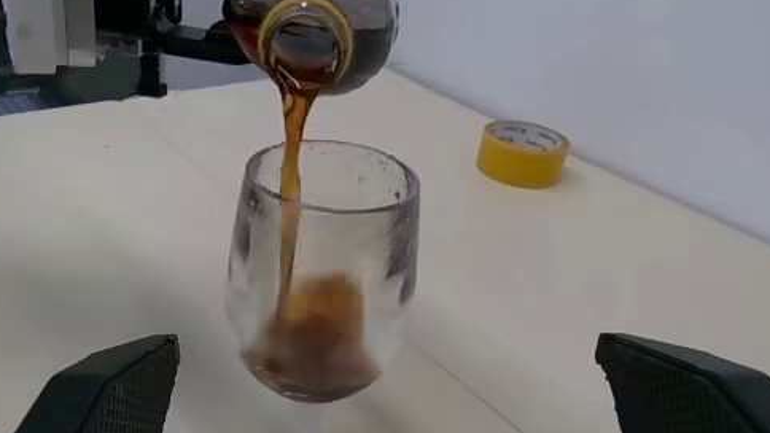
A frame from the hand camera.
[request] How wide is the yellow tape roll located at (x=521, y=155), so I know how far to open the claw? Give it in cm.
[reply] about 8.3 cm
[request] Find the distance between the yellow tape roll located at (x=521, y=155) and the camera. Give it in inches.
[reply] about 23.5 in
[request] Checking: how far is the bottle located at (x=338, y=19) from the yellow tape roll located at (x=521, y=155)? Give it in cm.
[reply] about 44.3 cm
